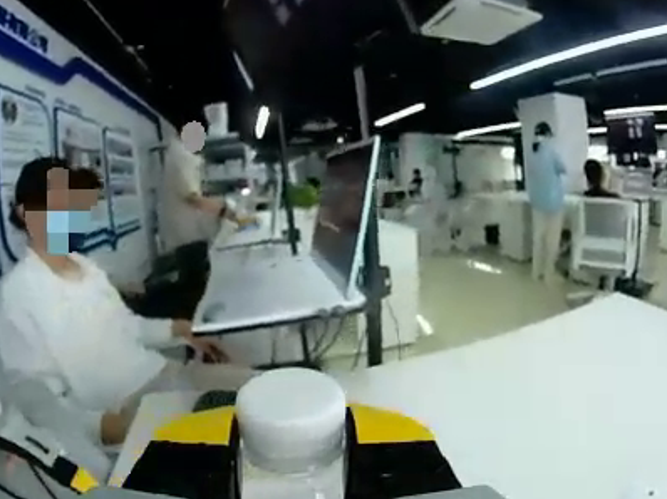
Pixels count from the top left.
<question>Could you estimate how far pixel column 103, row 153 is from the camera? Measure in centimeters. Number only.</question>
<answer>296.6</answer>
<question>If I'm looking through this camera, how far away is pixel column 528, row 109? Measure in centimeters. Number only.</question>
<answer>429.7</answer>
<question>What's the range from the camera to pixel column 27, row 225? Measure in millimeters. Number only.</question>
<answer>614</answer>
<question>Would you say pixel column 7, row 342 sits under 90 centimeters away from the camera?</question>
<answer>yep</answer>
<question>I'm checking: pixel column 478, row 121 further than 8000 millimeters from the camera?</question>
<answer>nope</answer>
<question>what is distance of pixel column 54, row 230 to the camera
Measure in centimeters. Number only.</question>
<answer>64.7</answer>
